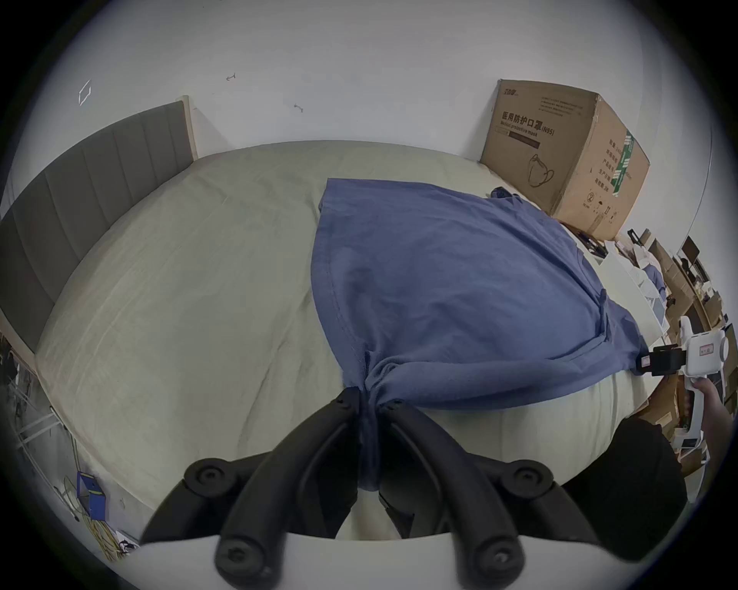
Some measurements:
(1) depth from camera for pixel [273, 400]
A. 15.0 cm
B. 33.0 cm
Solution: A
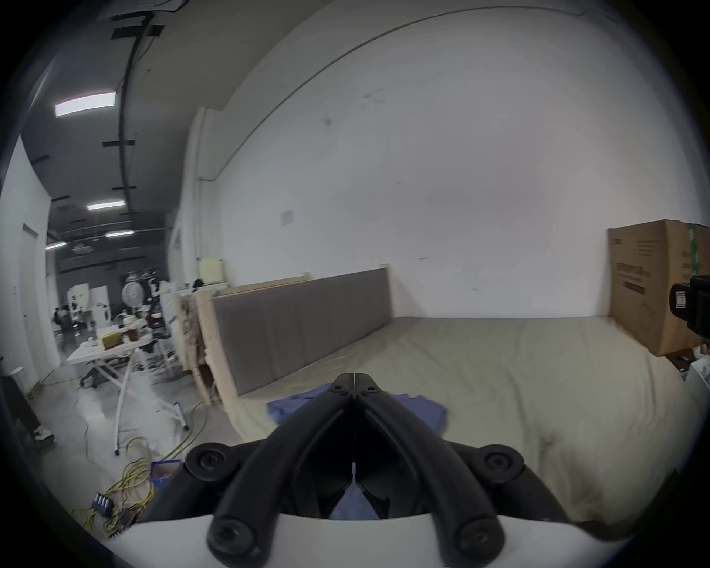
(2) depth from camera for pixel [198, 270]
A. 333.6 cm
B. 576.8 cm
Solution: A
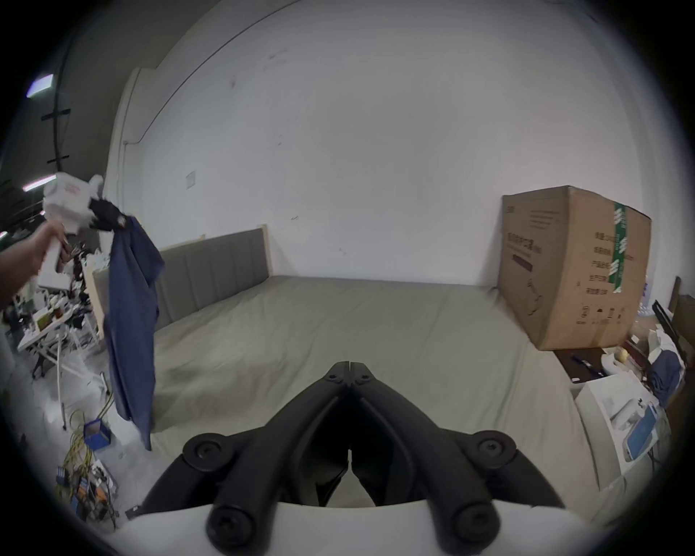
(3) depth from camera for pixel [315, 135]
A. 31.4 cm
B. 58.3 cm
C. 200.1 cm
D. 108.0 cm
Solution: D
